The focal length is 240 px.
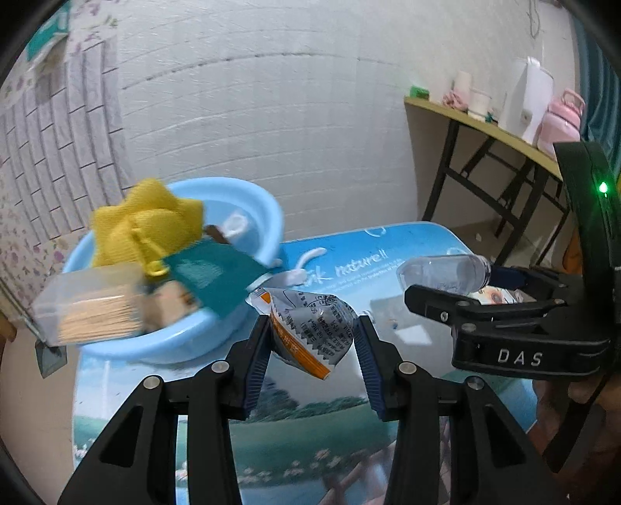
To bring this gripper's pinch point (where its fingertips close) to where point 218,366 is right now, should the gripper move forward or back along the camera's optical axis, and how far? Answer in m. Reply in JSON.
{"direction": "back", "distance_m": 0.056}

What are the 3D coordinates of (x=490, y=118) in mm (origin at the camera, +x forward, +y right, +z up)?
(432, 497, 393)

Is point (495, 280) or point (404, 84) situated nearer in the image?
point (495, 280)

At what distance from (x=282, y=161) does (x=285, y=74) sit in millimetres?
274

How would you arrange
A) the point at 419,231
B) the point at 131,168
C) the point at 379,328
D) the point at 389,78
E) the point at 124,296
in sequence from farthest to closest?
the point at 389,78 → the point at 131,168 → the point at 419,231 → the point at 379,328 → the point at 124,296

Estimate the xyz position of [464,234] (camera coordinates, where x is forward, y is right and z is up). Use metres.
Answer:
(1.245, 0.937, 0.155)

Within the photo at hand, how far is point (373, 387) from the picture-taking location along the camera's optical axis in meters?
0.077

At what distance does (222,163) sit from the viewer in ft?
2.047

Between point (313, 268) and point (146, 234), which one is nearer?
point (146, 234)

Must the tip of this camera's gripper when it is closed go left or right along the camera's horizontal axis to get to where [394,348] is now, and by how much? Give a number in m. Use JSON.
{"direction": "right", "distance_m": 0.034}

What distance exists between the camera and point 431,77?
58.1 cm

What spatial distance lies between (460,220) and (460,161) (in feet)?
1.495

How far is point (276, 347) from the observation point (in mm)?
103

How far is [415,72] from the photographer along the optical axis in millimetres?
562

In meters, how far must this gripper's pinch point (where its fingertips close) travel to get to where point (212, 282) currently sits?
0.064

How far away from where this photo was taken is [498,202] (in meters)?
0.554

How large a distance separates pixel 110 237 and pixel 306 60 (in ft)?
2.138

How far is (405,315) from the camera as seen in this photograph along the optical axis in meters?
0.239

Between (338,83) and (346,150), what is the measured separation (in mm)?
231

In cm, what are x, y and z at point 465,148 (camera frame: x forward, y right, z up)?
(80.4, 67.4, 48.6)

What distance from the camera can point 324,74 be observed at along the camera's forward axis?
1.727ft

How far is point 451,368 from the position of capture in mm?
188

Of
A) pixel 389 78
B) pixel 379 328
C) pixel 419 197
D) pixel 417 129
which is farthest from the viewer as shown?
pixel 419 197

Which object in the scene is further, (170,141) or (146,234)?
(170,141)

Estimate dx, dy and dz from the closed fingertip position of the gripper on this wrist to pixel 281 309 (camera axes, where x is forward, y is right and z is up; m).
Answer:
(-0.030, -0.013, 0.013)

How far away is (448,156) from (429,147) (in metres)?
0.121

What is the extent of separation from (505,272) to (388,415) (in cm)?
17.2
